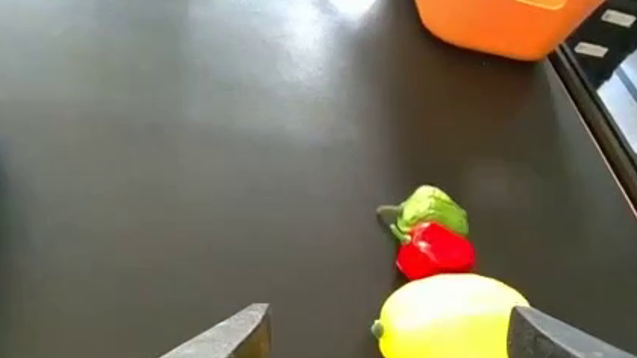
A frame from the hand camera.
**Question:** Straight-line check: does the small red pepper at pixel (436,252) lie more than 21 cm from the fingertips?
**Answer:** no

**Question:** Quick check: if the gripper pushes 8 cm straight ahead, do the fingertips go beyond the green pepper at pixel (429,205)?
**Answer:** no

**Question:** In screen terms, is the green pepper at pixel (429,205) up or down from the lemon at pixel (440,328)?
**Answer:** up

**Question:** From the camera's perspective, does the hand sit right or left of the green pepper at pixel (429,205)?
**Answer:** left

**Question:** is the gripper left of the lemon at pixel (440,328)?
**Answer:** yes

